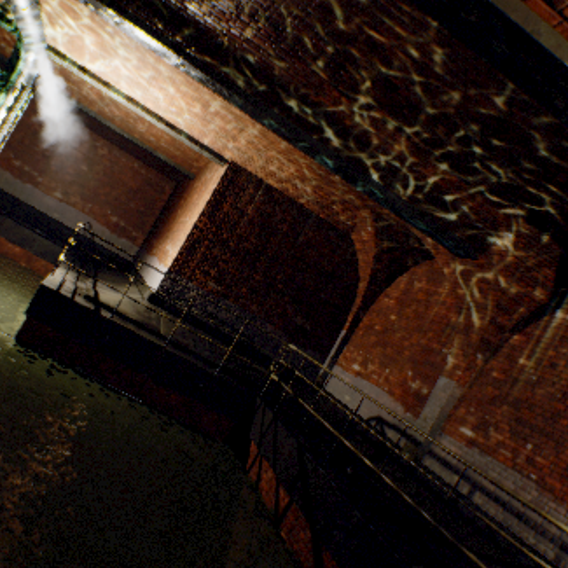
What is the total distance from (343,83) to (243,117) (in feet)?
13.1

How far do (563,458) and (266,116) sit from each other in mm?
6515

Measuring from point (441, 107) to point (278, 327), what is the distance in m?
8.49

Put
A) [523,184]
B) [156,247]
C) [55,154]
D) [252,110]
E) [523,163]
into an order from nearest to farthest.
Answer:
[523,163] → [523,184] → [252,110] → [156,247] → [55,154]

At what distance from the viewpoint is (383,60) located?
643 centimetres

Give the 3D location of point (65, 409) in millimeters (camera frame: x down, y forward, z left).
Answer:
(2510, 10766, 4385)

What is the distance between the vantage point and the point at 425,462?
33.9 ft

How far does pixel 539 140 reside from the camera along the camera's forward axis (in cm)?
625

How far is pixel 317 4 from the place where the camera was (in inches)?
236

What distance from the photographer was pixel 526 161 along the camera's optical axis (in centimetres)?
701

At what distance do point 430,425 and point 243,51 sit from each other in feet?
23.3

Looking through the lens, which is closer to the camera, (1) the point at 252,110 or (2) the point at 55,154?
(1) the point at 252,110

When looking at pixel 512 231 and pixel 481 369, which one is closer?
pixel 512 231

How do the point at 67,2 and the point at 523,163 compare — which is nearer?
the point at 523,163

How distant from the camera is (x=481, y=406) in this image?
391 inches

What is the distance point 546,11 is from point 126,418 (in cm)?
986

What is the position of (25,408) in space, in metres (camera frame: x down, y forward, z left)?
(2.44, 10.52, 5.10)

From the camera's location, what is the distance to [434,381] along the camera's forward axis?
1124 centimetres

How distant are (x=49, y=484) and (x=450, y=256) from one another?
906 centimetres

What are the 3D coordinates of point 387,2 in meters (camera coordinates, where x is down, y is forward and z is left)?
(-2.52, 5.12, -0.90)

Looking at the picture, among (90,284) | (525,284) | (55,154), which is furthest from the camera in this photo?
(55,154)

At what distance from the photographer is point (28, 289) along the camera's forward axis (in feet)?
63.8

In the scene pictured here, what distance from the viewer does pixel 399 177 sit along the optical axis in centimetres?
905
